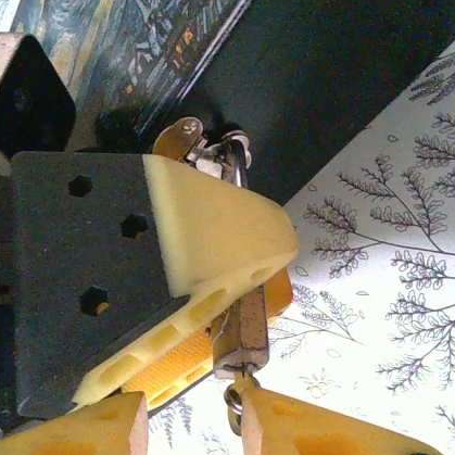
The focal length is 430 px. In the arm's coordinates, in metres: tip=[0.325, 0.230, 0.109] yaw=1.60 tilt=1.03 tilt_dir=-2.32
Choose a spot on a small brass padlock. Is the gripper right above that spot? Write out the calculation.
Small brass padlock: pixel (253, 319)
Where the gripper would land: (392, 379)
Gap right in the picture ~ 0.007 m, ignoring height (the point only appears left of the landing spot because of the viewpoint)
Gap up in the picture ~ 0.021 m
Picture right, in the arm's axes = (cos(yaw), sin(yaw)) = (cos(1.60), sin(1.60)) = (-0.029, 1.000)
Picture up, in the arm's axes = (-sin(yaw), cos(yaw)) = (-1.000, -0.029)
Move = gap right * picture right + gap up * picture up = 0.007 * (-0.029, 1.000) + 0.021 * (-1.000, -0.029) = (-0.021, 0.006) m
New position = tip + move = (0.325, 0.230) + (-0.021, 0.006) = (0.304, 0.236) m
Distance to move = sqrt((-0.021)**2 + 0.006**2) = 0.022 m
Lined up (within 0.02 m)? 0.022 >= 0.02, so no
